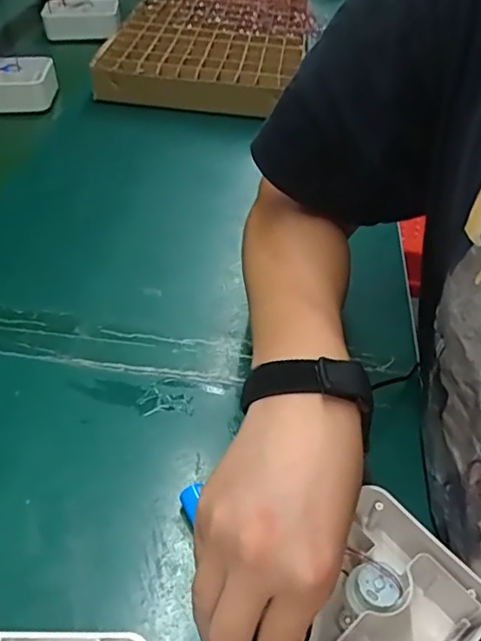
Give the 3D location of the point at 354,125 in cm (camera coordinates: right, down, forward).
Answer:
(6.4, -10.9, 31.3)

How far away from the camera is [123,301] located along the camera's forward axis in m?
0.508

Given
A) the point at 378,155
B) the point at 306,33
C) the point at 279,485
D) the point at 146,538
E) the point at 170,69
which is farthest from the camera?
the point at 306,33

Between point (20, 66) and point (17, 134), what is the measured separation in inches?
3.90

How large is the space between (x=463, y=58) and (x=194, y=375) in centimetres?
28.9

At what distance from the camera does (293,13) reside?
0.979m

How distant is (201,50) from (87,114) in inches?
7.86

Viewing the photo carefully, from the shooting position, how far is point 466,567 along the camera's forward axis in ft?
1.010

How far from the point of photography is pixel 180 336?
48.2 centimetres

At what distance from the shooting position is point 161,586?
335mm

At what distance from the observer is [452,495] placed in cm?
32.9

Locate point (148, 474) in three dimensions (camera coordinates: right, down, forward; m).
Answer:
(-0.064, 0.107, 0.388)

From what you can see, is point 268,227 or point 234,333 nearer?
point 268,227

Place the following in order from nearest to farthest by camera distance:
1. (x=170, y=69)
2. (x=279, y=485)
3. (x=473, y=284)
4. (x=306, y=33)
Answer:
(x=279, y=485)
(x=473, y=284)
(x=170, y=69)
(x=306, y=33)

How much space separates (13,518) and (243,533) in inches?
7.61

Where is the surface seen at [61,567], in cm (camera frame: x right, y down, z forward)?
(-10.9, 15.1, 33.9)

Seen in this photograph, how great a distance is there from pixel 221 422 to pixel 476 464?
18.8 cm

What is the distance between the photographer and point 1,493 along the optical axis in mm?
371

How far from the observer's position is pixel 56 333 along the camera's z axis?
18.77 inches

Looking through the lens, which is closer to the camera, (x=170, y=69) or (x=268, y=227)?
(x=268, y=227)

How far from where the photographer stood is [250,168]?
2.346 ft

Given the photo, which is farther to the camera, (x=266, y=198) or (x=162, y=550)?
(x=266, y=198)

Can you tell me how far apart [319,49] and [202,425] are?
262 mm
